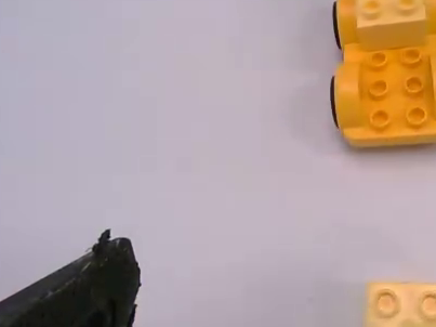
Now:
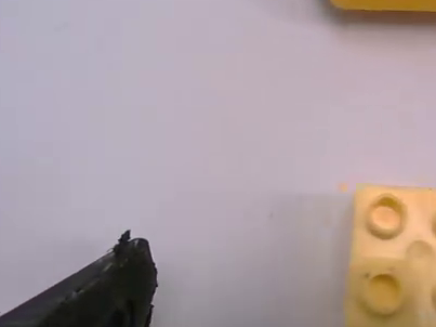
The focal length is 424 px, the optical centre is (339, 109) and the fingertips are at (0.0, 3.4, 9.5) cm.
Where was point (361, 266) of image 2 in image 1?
out of view
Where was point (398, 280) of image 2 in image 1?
out of view
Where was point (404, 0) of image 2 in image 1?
[396, 141]
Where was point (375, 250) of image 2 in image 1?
out of view
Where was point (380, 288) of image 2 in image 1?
out of view
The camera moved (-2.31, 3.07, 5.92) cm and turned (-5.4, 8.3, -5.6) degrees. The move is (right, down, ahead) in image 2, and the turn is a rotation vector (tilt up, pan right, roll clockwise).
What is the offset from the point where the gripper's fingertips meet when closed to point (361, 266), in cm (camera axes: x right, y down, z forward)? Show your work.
Same point in image 1: out of view, so can't triangulate
Depth ≈ 9.5 cm
Right of the camera = (x - centre x) · depth / focal length = (361 - 339) · 9.5 / 424 = 0.5 cm
Down from the camera = (y - centre y) · depth / focal length = (266 - 109) · 9.5 / 424 = 3.5 cm
Offset = (right, down, depth) - fingertips = (0.5, 3.5, 9.5) - (0.0, 3.4, 9.5) = (0.5, 0.1, 0.0) cm
Would closing now pinch that exact spot? yes
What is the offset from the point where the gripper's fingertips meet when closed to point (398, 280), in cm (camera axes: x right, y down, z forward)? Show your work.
Same point in image 1: out of view, so can't triangulate
Depth ≈ 9.2 cm
Right of the camera = (x - centre x) · depth / focal length = (398 - 339) · 9.2 / 424 = 1.3 cm
Down from the camera = (y - centre y) · depth / focal length = (280 - 109) · 9.2 / 424 = 3.7 cm
Offset = (right, down, depth) - fingertips = (1.3, 3.7, 9.2) - (0.0, 3.4, 9.5) = (1.3, 0.3, -0.3) cm
Would closing now pinch that exact spot? yes
